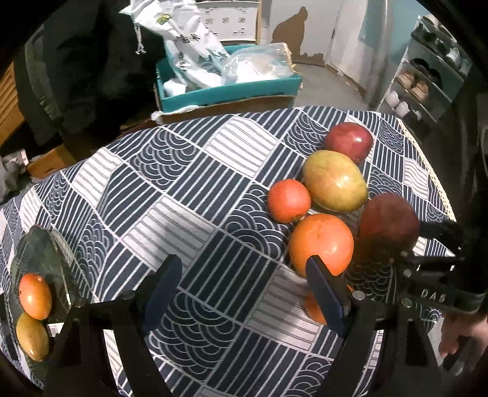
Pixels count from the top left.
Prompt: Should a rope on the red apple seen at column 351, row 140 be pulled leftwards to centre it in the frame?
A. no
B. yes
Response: B

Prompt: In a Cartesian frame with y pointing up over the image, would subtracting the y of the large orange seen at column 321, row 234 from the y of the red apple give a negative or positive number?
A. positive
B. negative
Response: A

